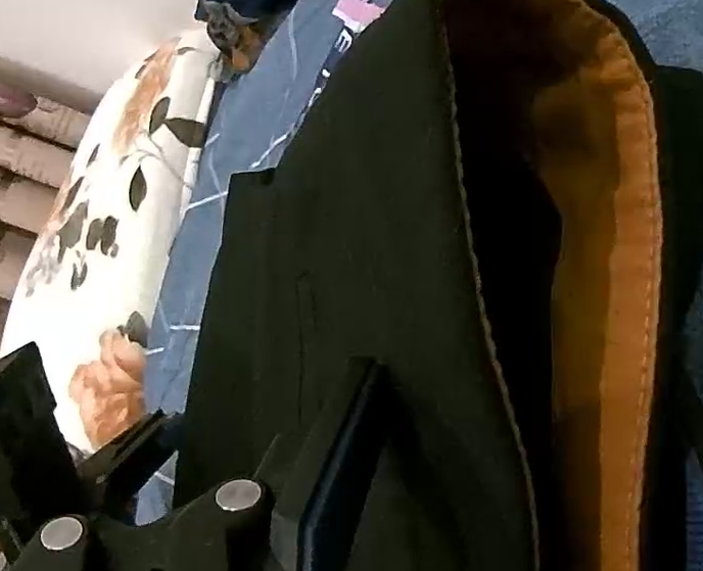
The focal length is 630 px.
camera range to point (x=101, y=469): 32.8 centimetres
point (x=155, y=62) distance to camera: 85.3 centimetres
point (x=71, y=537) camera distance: 8.0 centimetres
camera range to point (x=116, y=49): 99.1 centimetres
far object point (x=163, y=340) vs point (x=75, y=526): point (x=163, y=340)
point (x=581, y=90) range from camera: 10.1 centimetres
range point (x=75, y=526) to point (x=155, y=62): 88.1 centimetres
